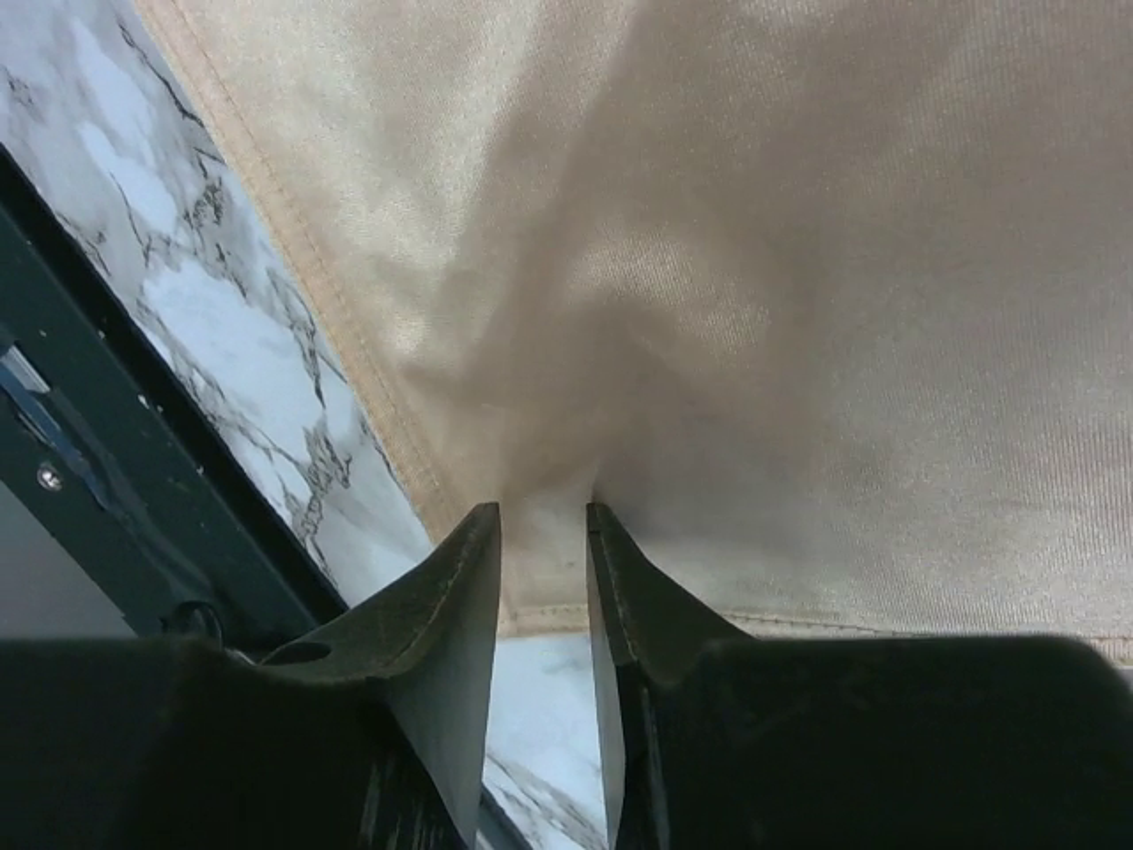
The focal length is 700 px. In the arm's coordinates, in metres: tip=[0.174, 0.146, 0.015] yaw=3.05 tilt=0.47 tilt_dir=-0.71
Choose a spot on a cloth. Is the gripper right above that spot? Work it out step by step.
Cloth: pixel (762, 275)
Spot straight below the gripper: (554, 502)
Offset right in the image ~ 0.038 m
Offset up in the image ~ 0.059 m
Image right, in the arm's axes = (cos(yaw), sin(yaw)) = (cos(3.05), sin(3.05)) = (-0.996, 0.091)
Image up, in the arm's axes = (-sin(yaw), cos(yaw)) = (-0.091, -0.996)
Move = offset right * image right + offset up * image up = 0.038 * (-0.996, 0.091) + 0.059 * (-0.091, -0.996) = (-0.043, -0.055) m
New position = tip + move = (0.174, 0.146) + (-0.043, -0.055) = (0.131, 0.091) m
Distance to move = sqrt((-0.043)**2 + (-0.055)**2) = 0.070 m
Lined up (within 0.02 m)? 0.070 >= 0.02, so no
